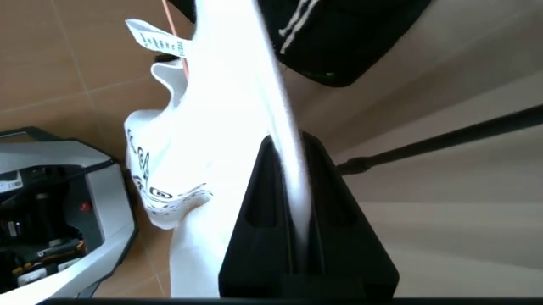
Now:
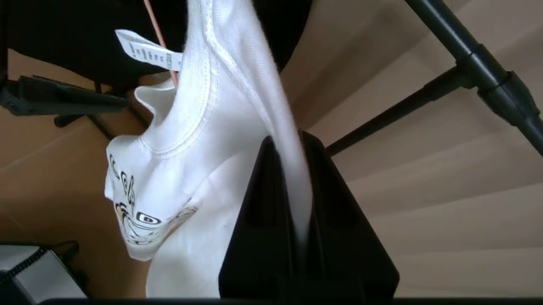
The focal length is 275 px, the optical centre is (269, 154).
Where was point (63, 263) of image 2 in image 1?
[123, 179]
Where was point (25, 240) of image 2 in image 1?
[103, 148]
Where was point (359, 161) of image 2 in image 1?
[428, 185]
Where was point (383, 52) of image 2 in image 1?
[506, 67]
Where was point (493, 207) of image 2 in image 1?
out of view
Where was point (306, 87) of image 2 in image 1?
[397, 88]
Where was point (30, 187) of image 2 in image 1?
[119, 108]
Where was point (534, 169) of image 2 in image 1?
out of view
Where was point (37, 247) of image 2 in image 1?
[109, 157]
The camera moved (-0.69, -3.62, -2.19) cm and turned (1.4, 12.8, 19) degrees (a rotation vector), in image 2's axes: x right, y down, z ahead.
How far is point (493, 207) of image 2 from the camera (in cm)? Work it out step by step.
In image 1: out of view, so can't triangulate
Depth ≈ 66.2 cm
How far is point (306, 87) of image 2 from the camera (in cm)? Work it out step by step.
In image 1: (397, 88)
Lens distortion: small
Without the rotation = (397, 88) rotated by (-1.4, -12.8, -19) degrees = (304, 73)
Shift in y = 73 − 87 = -14 px
Pixels from centre = 73 − 154 = -81 px
Depth = (focal length × move down − pixels from centre × move ahead) ÷ shift = (275 × (-3.62) − (-81) × (-2.19)) ÷ (-14) = (-995.5 − 177.39) ÷ (-14) = -1172.89 ÷ (-14) = 83.8 cm
